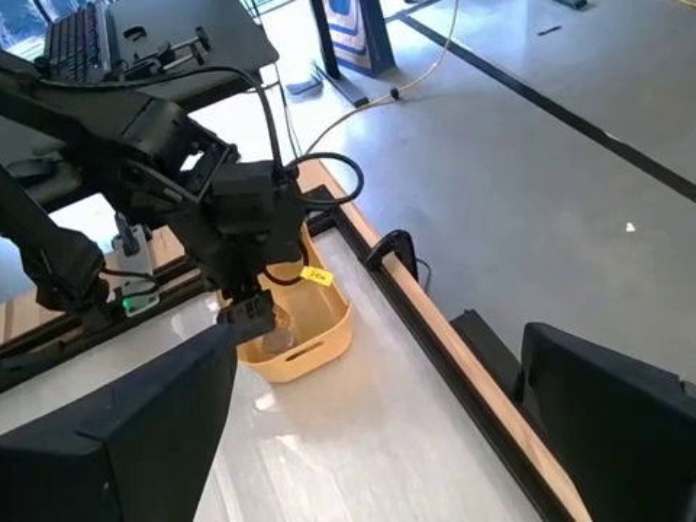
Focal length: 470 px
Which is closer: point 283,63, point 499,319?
point 499,319

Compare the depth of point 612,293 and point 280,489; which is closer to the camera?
point 280,489

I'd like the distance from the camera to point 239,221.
0.41 m

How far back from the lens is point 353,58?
2.71 m

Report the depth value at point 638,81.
2.17 m

